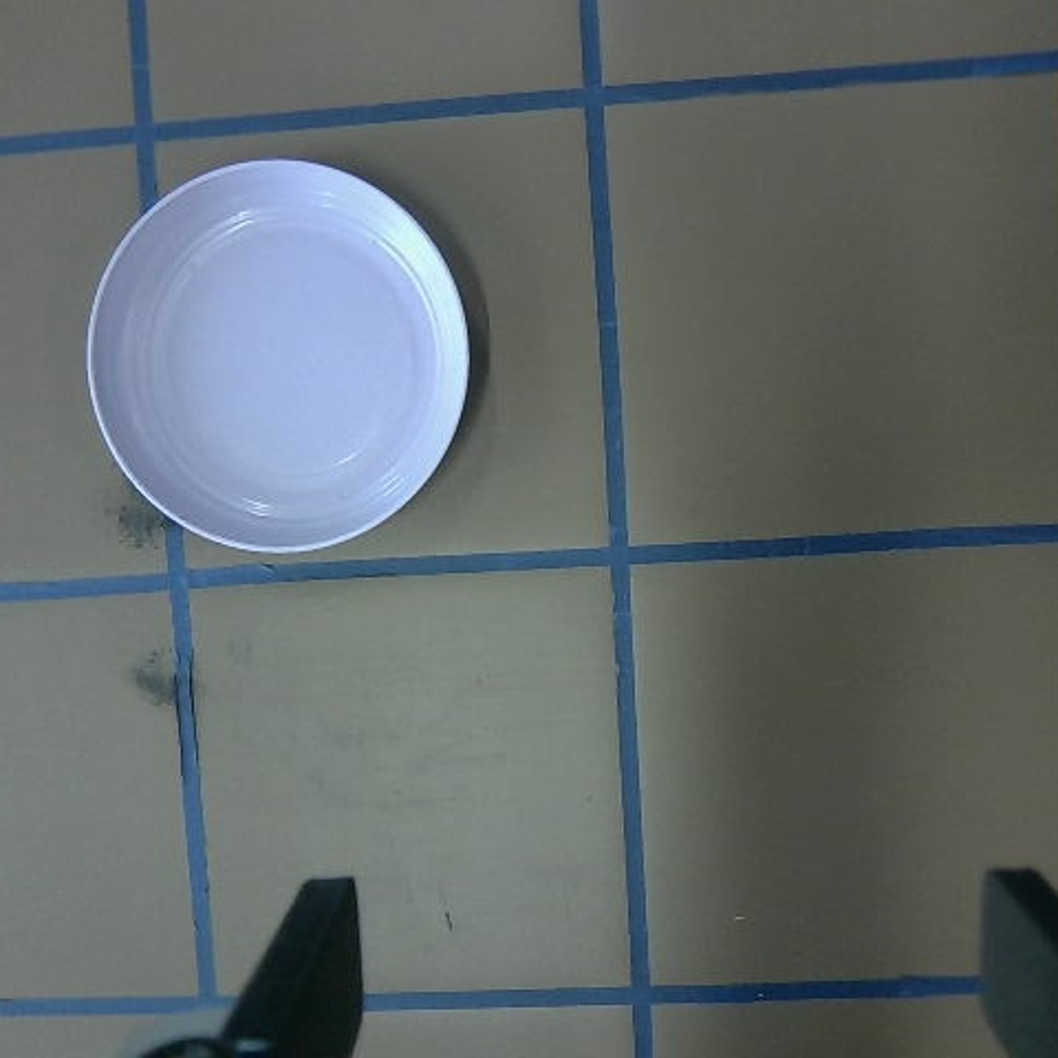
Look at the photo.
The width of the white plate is 19.4 cm.
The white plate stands 2.4 cm high.
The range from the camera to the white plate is 54.2 cm.
